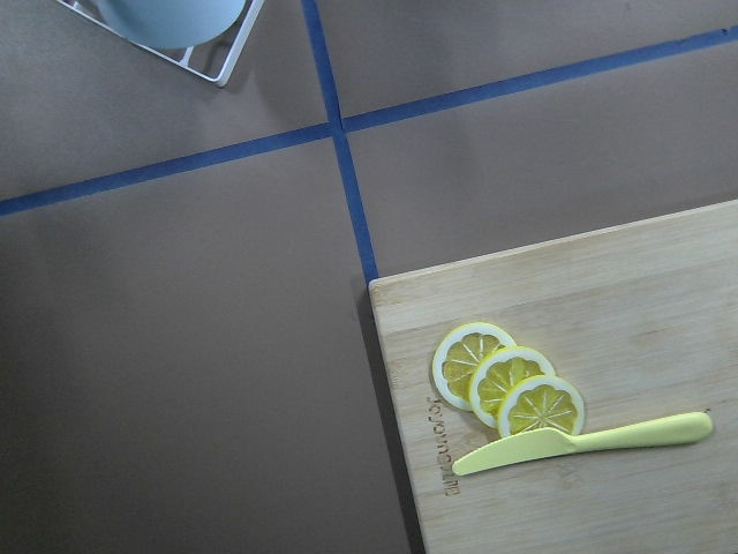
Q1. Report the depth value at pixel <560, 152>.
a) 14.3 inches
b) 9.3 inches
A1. a) 14.3 inches

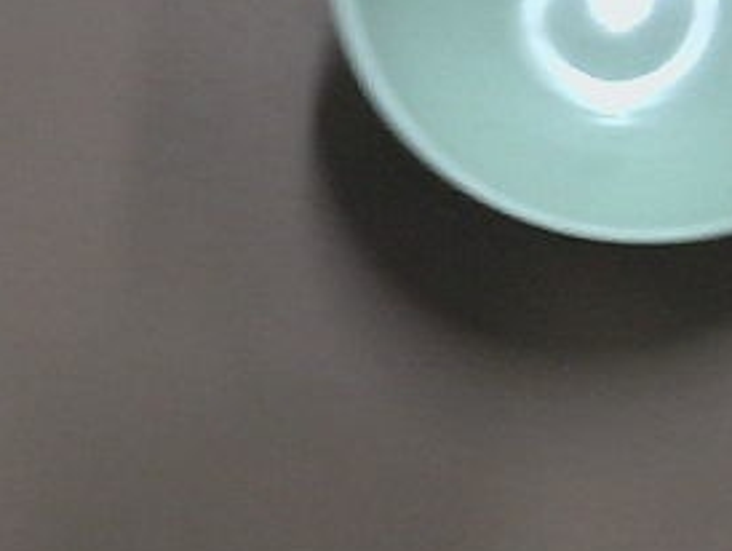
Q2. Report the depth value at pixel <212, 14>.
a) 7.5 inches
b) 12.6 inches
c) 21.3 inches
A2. b) 12.6 inches

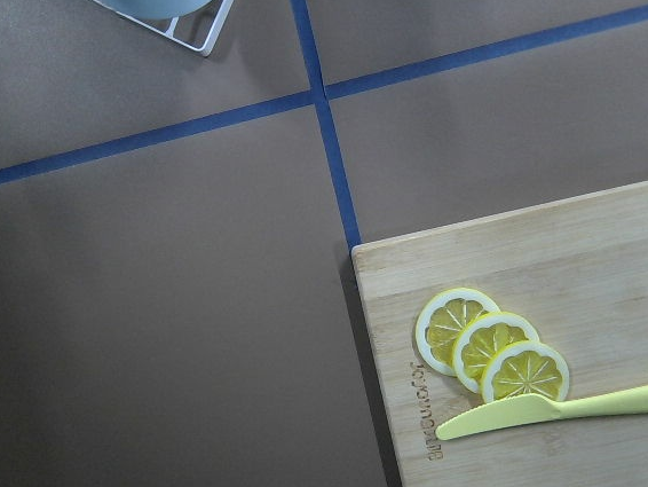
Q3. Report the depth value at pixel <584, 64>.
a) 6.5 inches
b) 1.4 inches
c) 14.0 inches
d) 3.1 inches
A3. c) 14.0 inches

